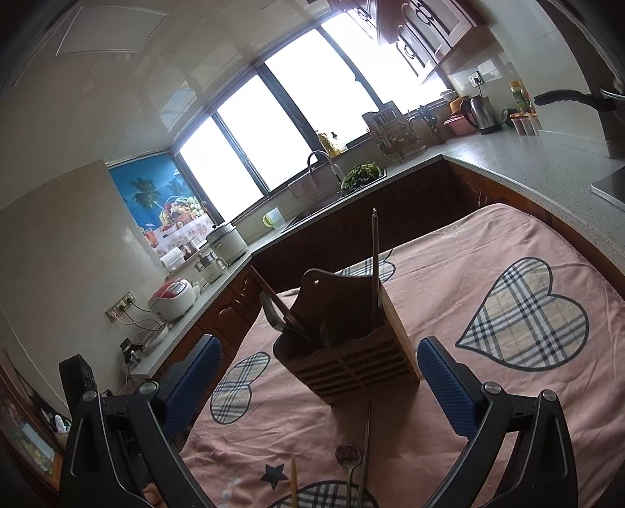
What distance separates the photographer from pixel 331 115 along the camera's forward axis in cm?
176.9

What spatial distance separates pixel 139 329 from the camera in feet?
4.143

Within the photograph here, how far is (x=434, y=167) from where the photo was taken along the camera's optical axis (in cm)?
112.7

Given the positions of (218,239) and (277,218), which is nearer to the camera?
(218,239)

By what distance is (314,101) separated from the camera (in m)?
1.736

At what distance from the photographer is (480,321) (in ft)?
0.939

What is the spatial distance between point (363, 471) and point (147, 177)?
262.9 centimetres

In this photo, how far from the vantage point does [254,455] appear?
0.287 metres

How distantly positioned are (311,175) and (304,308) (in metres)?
1.750

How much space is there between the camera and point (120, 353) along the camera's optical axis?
1.079m

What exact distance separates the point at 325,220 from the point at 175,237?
57.66 inches

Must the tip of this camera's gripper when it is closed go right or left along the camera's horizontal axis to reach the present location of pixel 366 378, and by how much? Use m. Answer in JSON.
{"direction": "right", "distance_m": 0.062}

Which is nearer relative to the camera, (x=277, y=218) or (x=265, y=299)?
(x=265, y=299)

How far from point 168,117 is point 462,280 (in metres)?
2.511

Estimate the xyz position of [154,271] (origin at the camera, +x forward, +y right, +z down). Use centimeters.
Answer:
(154.2, -125.3, 2.8)

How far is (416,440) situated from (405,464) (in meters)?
0.031

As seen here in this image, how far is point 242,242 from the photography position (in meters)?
1.905

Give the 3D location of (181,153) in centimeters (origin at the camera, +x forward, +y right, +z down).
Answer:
(222.0, -157.0, -132.2)

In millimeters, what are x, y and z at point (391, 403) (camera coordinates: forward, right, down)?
(269, 96, 178)

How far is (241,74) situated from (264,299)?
2.374m

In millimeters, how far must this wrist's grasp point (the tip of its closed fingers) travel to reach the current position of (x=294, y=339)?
195

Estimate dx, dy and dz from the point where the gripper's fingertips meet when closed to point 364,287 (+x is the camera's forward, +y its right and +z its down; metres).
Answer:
(0.164, 0.056, -0.013)

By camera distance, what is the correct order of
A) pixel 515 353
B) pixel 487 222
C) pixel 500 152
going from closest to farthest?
1. pixel 515 353
2. pixel 487 222
3. pixel 500 152

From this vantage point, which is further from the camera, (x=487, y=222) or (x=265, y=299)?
(x=487, y=222)

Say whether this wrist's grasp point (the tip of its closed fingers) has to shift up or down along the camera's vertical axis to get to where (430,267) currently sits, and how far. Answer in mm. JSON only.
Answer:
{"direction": "up", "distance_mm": 39}

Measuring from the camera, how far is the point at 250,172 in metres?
2.175

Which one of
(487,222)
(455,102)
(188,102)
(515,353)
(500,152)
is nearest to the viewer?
(515,353)
